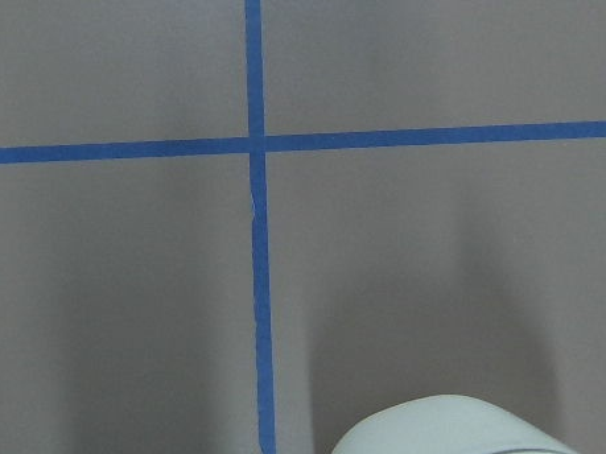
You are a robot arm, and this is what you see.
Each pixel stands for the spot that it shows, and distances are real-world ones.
Q: Say how far the spot at 184,371 is from the spot at 604,190.
A: 27.8 cm
Q: What's the distance from my viewpoint to the spot at 28,448?
A: 36.7 cm
Q: How far from the camera would you say the spot at 203,322 is?
A: 37.1 cm
Q: what is distance of the spot at 75,4 to the camera
A: 37.5 cm
Q: The spot at 379,259 is how far from the camera?
A: 37.5 cm
Q: Guess how far the spot at 131,124 is from the lens.
A: 37.4 cm
